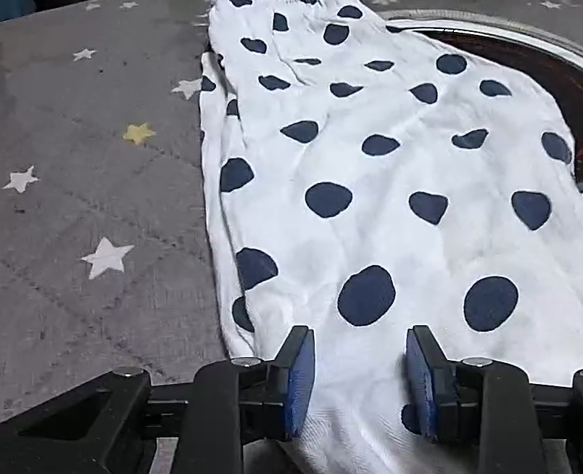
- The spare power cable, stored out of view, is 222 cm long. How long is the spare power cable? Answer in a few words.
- 222 cm long
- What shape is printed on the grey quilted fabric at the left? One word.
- Stars
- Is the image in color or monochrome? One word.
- Color
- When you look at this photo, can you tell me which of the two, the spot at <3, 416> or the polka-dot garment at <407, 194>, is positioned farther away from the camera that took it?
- The polka-dot garment at <407, 194>.
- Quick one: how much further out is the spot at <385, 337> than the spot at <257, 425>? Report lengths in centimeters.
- 6.2 centimeters.
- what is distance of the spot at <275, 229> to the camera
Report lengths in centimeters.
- 22.2 centimeters.
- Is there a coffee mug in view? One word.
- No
